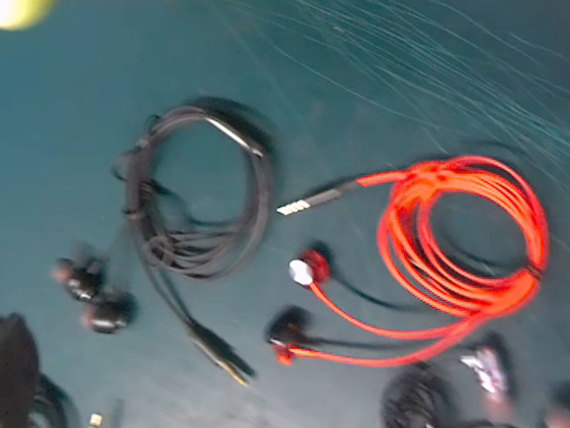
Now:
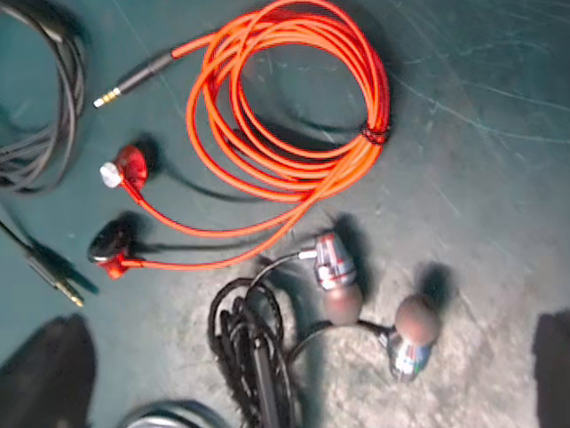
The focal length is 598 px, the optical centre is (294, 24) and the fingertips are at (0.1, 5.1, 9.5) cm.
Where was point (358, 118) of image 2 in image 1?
[517, 258]
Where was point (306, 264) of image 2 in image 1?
[465, 368]
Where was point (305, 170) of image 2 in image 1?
[475, 292]
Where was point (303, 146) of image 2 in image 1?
[473, 273]
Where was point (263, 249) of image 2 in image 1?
[422, 355]
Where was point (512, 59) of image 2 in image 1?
out of view
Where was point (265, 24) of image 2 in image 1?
[449, 172]
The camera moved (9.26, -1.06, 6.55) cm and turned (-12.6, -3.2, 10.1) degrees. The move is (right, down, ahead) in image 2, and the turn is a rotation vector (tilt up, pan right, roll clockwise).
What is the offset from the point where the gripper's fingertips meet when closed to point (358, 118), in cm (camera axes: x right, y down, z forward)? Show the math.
Same point in image 1: (517, 258)
Lens distortion: small
Without the rotation = (517, 258) rotated by (12.6, 3.2, -10.1) degrees = (569, 77)
Parallax in x = 569 − 358 = 211 px
Pixels from centre = 569 − 294 = 275 px
Depth = (focal length × move right − pixels from centre × move ahead) / parallax = (598 × 9.26 − 275 × 6.55) / 211 = (5537.48 − 1801.25) / 211 = 3736.23 / 211 = 17.7 cm
Right of the camera ≈ 1.9 cm
Down from the camera ≈ 2.6 cm
Offset = (right, down, depth) − fingertips = (1.9, 2.6, 17.7) − (0.1, 5.1, 9.5) = (1.8, -2.5, 8.2) cm
If I closed now, would that point be between the fingertips? no
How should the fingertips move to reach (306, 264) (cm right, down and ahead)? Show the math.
Same point in image 1: (465, 368)
Lens distortion: small
Without the rotation = (465, 368) rotated by (12.6, 3.2, -10.1) degrees = (528, 181)
Parallax in x = 528 − 306 = 222 px
Pixels from centre = 528 − 294 = 234 px
Depth = (focal length × move right − pixels from centre × move ahead) / parallax = (598 × 9.26 − 234 × 6.55) / 222 = (5537.48 − 1532.7) / 222 = 4004.78 / 222 = 18.0 cm
Right of the camera ≈ 0.4 cm
Down from the camera ≈ 6.8 cm
Offset = (right, down, depth) − fingertips = (0.4, 6.8, 18.0) − (0.1, 5.1, 9.5) = (0.3, 1.7, 8.5) cm
If I closed now, would that point be between the fingertips? no
